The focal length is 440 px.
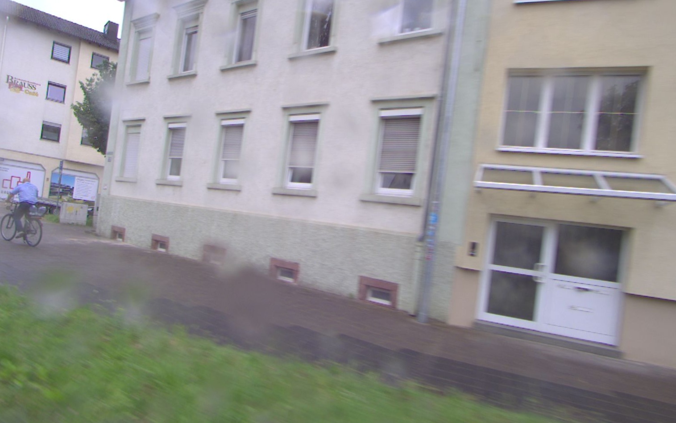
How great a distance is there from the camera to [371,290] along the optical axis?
960 centimetres

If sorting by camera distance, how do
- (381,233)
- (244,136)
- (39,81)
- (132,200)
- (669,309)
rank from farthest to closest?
(39,81)
(132,200)
(244,136)
(381,233)
(669,309)

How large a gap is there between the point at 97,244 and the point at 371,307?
934 cm

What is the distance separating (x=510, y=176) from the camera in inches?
325

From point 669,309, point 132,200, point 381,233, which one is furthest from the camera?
point 132,200

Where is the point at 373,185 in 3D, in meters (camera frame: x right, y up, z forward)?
(0.76, 0.56, 9.78)

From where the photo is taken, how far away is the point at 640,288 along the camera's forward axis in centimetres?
751

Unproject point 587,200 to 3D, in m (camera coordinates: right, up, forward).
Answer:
(4.26, 0.18, 7.82)

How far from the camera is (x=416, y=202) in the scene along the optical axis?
9056 mm

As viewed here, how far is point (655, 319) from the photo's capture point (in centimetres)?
751

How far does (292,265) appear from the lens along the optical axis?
35.0 feet

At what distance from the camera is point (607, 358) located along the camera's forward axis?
7.43 metres

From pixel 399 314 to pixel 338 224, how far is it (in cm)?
246

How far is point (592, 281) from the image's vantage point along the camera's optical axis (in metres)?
7.92

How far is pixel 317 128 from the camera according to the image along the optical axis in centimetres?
1092

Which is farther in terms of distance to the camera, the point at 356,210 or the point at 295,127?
the point at 295,127

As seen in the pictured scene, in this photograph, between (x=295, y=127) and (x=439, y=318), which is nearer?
(x=439, y=318)

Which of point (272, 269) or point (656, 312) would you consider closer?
point (656, 312)

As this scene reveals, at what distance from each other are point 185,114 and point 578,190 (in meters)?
11.1

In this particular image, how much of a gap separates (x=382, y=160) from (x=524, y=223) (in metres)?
3.15

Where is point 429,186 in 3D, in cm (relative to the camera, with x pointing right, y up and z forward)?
(182, 48, 896)

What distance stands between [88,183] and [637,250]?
34.5 m

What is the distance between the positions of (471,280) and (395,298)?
1.56 metres
